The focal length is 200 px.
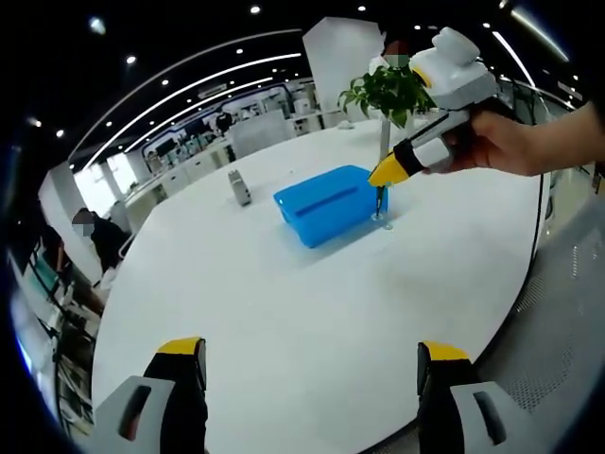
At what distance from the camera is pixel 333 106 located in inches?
109.23

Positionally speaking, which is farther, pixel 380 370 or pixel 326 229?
pixel 326 229

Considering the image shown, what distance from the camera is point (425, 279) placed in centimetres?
20.7

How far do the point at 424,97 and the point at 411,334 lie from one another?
71.1 cm

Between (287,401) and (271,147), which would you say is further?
(271,147)

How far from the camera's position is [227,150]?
275.9cm

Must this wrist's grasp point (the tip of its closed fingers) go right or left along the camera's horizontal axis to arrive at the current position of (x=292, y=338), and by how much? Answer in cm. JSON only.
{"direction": "left", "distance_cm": 2.5}

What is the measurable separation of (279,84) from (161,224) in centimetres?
499.8

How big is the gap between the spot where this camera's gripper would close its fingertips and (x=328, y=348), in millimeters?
79

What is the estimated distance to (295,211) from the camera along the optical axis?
14.40 inches

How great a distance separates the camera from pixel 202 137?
3794 millimetres

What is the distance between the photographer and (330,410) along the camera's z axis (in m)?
0.130

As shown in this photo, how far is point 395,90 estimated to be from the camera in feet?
1.479

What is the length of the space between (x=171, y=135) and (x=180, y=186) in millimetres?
2991

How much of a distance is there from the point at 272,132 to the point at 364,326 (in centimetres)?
167.5

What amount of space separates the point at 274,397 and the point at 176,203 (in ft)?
2.776

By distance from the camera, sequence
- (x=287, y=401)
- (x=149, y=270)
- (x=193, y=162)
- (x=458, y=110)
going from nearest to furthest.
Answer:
(x=458, y=110) < (x=287, y=401) < (x=149, y=270) < (x=193, y=162)

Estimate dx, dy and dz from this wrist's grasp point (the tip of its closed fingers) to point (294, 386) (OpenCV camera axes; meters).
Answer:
(-0.021, 0.077, 0.039)

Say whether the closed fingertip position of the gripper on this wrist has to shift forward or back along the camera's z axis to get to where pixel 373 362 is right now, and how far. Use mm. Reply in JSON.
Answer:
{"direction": "forward", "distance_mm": 41}

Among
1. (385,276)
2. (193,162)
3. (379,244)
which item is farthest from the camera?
(193,162)

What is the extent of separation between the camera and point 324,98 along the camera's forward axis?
2778mm

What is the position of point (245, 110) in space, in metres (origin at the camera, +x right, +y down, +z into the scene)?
(-1.648, -3.252, 3.856)

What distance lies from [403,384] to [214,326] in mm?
231

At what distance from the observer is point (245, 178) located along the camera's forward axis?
64.5 centimetres

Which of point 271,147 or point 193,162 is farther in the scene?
point 193,162

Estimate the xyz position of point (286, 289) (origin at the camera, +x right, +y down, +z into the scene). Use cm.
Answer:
(-3.3, 5.9, 24.7)

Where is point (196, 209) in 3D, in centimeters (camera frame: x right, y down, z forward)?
(-37.8, -11.1, 55.9)
